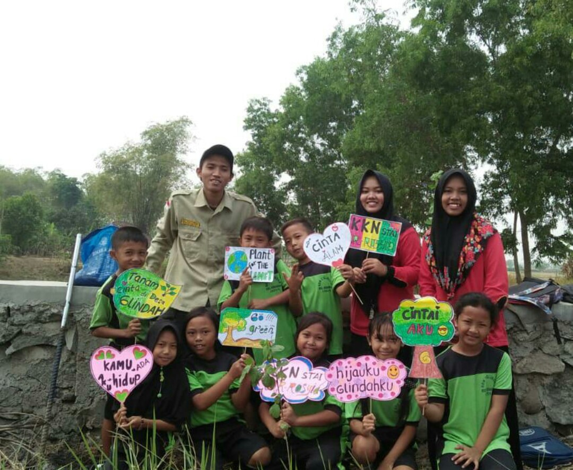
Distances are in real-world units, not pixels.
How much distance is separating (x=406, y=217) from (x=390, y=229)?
1127 centimetres

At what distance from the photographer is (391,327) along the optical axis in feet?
8.70

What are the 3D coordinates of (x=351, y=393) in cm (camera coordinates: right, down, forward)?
(34, 82, 251)

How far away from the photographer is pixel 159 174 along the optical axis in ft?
94.5

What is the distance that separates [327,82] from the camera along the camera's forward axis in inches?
821

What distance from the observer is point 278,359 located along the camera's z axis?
2.78 m

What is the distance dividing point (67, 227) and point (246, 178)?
78.9 ft

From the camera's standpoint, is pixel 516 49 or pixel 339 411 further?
pixel 516 49

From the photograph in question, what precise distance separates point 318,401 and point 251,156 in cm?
2190

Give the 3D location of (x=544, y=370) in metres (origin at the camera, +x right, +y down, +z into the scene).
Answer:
(1.84, 0.97, 3.46)

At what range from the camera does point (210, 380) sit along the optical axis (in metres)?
2.77

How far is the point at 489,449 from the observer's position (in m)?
2.43

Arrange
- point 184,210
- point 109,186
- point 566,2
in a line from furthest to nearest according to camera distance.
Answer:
point 109,186 > point 566,2 > point 184,210

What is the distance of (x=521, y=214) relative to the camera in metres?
12.1

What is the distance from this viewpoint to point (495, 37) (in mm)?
11758

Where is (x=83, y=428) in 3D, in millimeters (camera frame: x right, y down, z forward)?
(-1446, 1372, 3443)

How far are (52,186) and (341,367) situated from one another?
58195mm

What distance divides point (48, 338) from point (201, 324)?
1466 mm

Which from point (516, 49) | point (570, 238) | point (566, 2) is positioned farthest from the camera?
point (570, 238)

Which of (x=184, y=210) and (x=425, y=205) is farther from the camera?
(x=425, y=205)

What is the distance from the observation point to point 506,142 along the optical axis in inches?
434

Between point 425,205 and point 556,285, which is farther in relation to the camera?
point 425,205

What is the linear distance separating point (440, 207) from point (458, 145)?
10.8 metres
